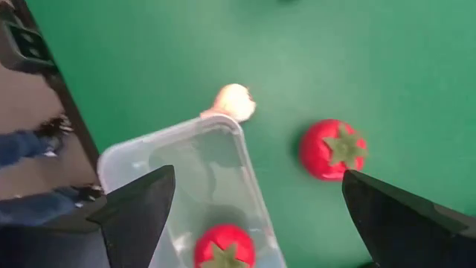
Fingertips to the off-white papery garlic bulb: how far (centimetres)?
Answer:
approximately 16.4 cm
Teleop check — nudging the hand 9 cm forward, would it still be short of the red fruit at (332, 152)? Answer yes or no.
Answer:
yes
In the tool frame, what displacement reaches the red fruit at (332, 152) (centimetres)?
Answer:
right by 8.2 cm, down by 4.3 cm and forward by 12.1 cm
